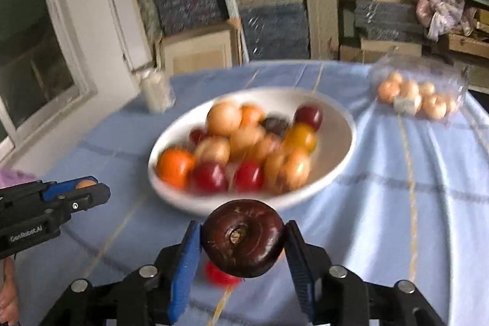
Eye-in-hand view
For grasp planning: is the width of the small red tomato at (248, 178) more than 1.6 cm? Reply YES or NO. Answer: YES.
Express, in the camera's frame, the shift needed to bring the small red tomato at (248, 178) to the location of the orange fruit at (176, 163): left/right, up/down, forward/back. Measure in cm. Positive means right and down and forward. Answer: -7.4, -1.5, 1.6
